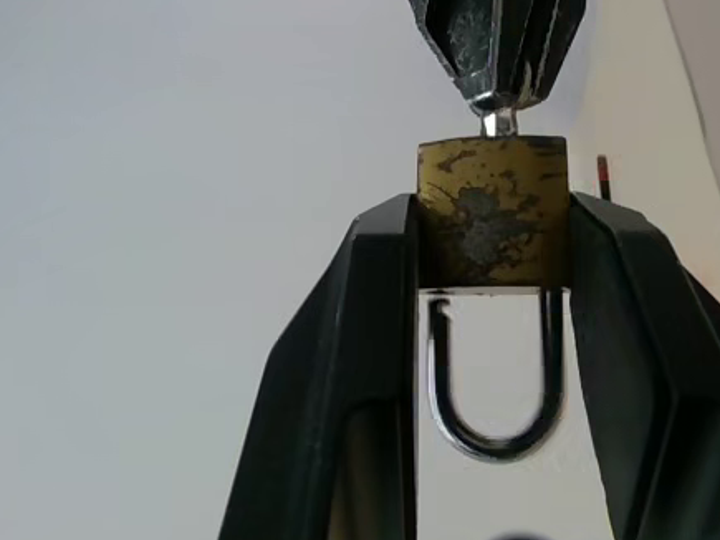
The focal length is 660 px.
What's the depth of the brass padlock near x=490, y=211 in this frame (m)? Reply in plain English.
Along the camera's viewing axis, the brass padlock near x=490, y=211 is 0.093 metres out.
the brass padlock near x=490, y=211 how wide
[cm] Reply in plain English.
The brass padlock near x=490, y=211 measures 2.1 centimetres across.
